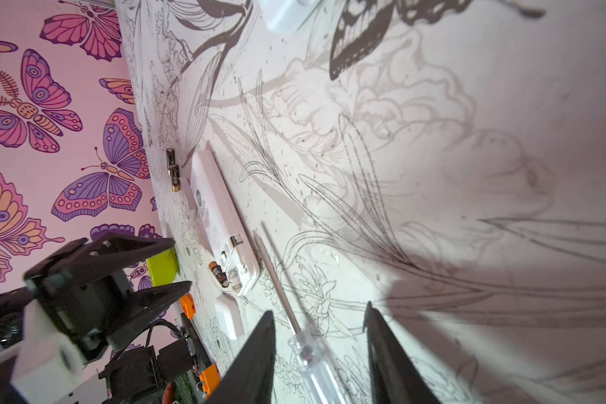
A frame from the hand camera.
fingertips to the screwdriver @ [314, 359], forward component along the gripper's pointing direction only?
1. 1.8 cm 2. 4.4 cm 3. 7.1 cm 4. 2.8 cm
4
